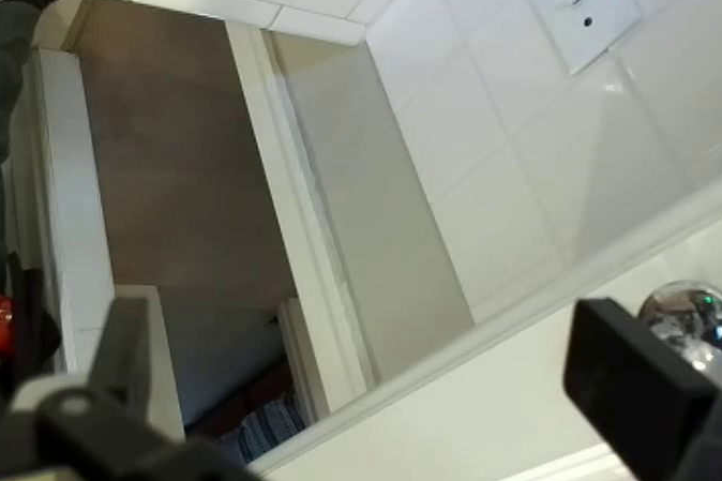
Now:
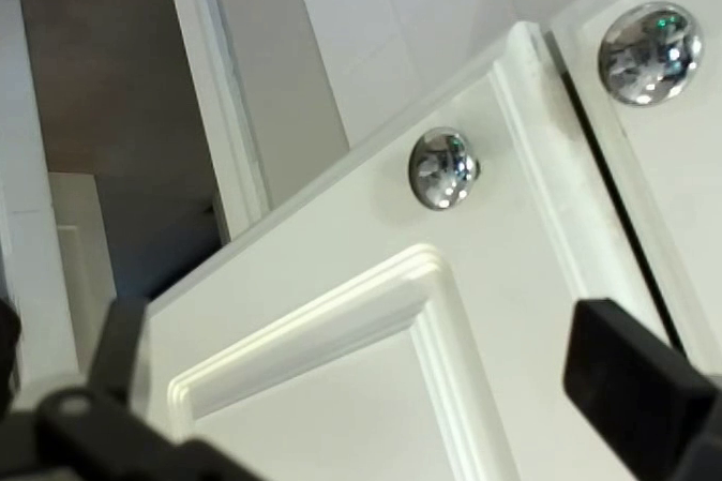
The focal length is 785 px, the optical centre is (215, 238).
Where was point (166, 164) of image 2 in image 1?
[229, 274]
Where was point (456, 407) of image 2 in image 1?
out of view
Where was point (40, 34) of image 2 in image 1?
[106, 150]
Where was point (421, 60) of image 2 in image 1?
[535, 173]
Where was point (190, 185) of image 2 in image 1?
[253, 295]
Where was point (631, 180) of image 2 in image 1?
out of view
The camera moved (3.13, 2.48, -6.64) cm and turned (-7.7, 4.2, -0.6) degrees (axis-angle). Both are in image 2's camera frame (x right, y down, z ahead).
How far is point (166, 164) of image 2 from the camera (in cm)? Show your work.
In image 1: (229, 274)
Lens distortion: small
With the camera's turn undone = (229, 274) rotated by (7.7, -4.2, 0.6) degrees = (171, 168)
Shift in x = 171 − 166 = 5 px, too small to triangulate
Estimated depth ≈ 381.4 cm
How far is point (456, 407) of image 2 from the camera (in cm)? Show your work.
In image 1: out of view, so can't triangulate
Estimated depth ≈ 31.0 cm
